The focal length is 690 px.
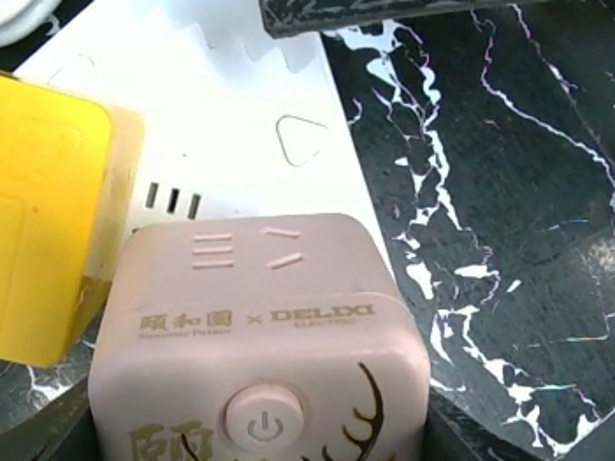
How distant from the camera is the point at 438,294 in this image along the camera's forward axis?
0.251 m

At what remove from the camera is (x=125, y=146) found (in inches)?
6.55

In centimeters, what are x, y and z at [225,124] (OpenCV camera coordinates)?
(-2.4, -3.1, 20.5)

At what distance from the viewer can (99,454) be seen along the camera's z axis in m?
0.115

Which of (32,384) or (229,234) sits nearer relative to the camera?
(229,234)

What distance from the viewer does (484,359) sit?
25.3 centimetres

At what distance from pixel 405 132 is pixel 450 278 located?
2.18 inches

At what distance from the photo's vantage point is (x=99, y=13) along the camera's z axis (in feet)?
0.642

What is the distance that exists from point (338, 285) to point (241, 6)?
111mm

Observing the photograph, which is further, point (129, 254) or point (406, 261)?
point (406, 261)

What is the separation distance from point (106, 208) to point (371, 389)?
0.265 ft

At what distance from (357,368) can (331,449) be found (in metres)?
0.016

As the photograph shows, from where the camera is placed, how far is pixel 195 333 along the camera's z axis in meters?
0.109

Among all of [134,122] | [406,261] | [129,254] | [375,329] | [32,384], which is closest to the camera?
[375,329]

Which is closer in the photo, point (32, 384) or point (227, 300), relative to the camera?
point (227, 300)

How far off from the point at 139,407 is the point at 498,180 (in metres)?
0.187

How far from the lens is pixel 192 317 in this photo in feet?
0.373

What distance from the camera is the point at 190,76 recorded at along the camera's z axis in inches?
7.92

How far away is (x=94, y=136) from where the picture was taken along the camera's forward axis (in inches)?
5.64

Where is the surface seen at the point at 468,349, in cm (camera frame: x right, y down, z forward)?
(5.9, 4.4, 25.2)

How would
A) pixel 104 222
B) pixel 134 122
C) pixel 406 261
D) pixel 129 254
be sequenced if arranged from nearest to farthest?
1. pixel 129 254
2. pixel 104 222
3. pixel 134 122
4. pixel 406 261

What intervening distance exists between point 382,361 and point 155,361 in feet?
0.118

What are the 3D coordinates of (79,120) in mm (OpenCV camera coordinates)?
(-47, -22, 142)
